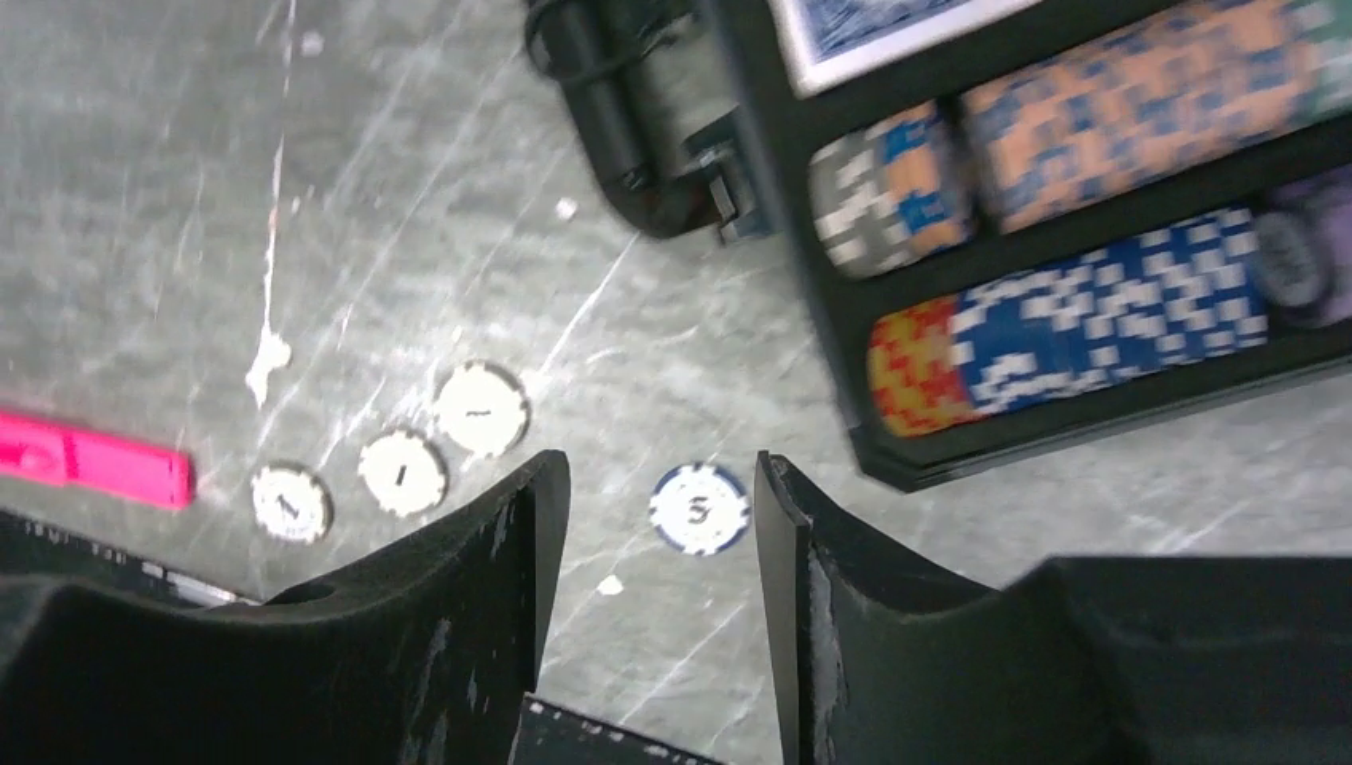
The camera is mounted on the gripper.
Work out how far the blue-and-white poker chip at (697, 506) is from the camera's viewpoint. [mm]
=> Roughly 282 mm
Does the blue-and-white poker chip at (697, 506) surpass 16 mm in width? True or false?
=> True
